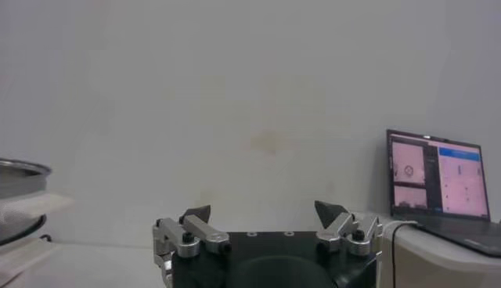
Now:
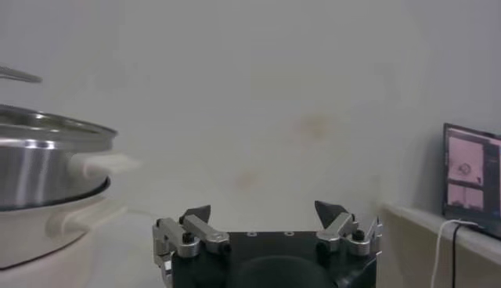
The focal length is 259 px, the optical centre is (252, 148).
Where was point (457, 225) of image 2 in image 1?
[398, 224]
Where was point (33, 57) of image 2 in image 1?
out of view
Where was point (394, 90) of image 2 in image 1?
[339, 102]
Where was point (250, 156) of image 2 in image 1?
[206, 176]
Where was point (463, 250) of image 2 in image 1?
[400, 249]
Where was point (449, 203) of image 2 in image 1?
[397, 204]
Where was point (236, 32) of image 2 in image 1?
[183, 58]
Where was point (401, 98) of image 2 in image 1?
[345, 109]
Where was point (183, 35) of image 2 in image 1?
[131, 64]
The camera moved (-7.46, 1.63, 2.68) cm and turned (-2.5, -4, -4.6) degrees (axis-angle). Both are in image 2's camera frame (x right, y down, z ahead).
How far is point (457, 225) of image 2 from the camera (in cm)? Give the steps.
Same point in image 1: (398, 224)
Lens distortion: small
With the camera's turn undone = (398, 224) rotated by (2.5, 4, 4.6) degrees = (414, 227)
Shift in x = 414 − 457 = -43 px
Pixels from centre = 414 − 252 = 162 px
Depth = (focal length × move right − pixels from centre × move ahead) ÷ shift = (259 × (-7.46) − 162 × 2.68) ÷ (-43) = (-1932.14 − 434.16) ÷ (-43) = -2366.3 ÷ (-43) = 55.0 cm
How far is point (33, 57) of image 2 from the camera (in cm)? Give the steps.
Same point in image 1: out of view, so can't triangulate
Depth ≈ 63.0 cm
